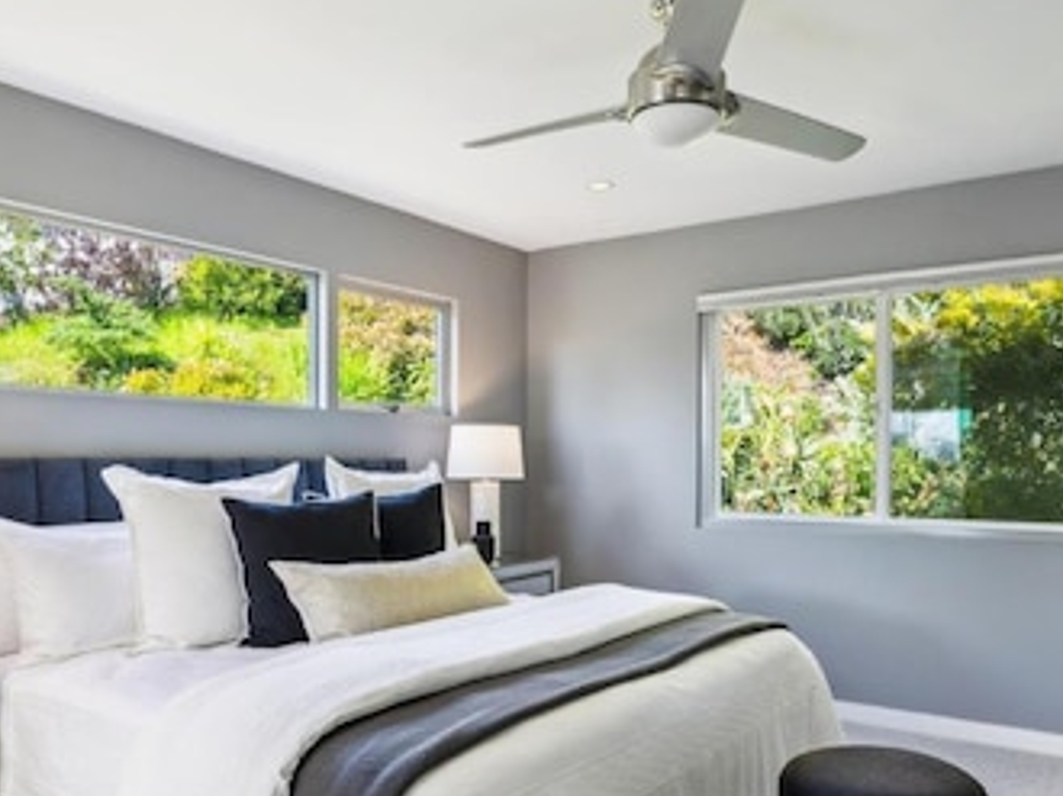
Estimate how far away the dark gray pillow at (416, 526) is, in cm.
356.6
